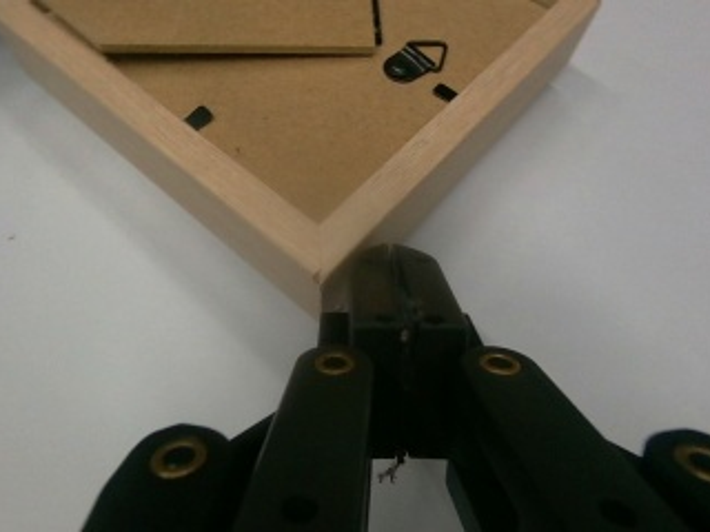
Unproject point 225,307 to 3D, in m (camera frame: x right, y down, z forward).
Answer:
(-0.032, 0.010, 0.119)

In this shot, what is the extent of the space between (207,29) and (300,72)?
0.031 meters

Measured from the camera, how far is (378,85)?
14.4 centimetres

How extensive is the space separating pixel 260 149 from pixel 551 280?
0.083 m

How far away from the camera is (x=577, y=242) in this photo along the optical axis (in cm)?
13.4

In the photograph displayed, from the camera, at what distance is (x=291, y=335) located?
0.116 meters

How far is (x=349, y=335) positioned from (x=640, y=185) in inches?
4.54

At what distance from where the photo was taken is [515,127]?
0.503 feet

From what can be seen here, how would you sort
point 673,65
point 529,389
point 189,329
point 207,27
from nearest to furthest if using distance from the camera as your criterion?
point 529,389 < point 189,329 < point 207,27 < point 673,65

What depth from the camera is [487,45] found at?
15.9 centimetres

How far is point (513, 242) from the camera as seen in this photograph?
133 millimetres

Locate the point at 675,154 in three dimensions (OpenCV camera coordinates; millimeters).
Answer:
(100, -35, 152)

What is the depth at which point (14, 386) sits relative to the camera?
106 millimetres

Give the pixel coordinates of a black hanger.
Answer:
(416, 58)

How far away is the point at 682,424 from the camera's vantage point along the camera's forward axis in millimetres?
113

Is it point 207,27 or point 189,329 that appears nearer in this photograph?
point 189,329

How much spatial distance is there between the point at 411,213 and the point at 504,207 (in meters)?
0.048

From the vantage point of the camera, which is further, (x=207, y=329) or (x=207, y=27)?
(x=207, y=27)
